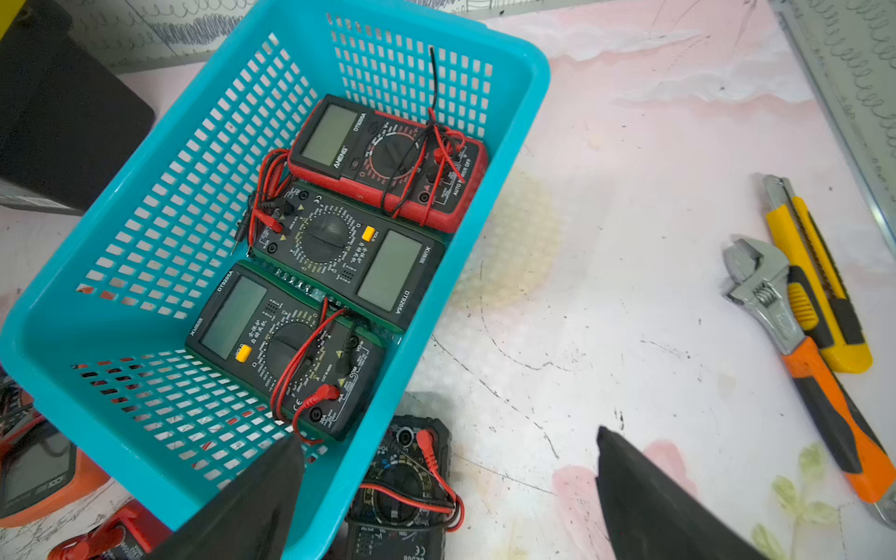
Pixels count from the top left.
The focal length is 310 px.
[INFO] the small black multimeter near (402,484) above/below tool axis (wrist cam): down: 0.134 m
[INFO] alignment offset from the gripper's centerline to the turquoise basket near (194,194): left: 0.221 m, up: 0.023 m
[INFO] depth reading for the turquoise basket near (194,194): 0.274 m
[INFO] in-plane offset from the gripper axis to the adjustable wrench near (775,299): right: 0.269 m, down: 0.044 m
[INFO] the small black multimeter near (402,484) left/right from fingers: left: 0.030 m
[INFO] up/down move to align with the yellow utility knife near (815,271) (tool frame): down: 0.023 m
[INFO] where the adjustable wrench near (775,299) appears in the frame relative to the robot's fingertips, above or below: above
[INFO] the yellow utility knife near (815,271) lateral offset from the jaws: right: 0.297 m
